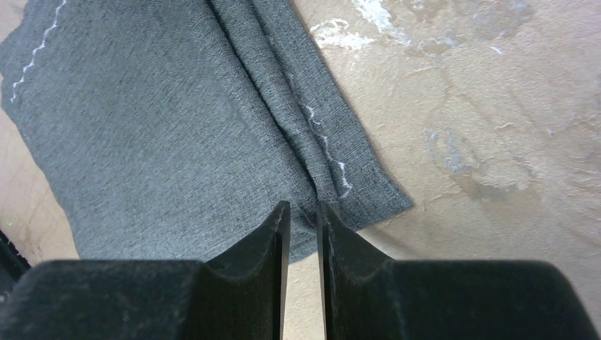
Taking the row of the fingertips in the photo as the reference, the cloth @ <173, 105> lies above it.
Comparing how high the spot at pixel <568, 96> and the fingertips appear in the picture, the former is higher.
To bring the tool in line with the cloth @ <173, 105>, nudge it left.
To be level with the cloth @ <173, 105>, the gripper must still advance 71 millimeters.
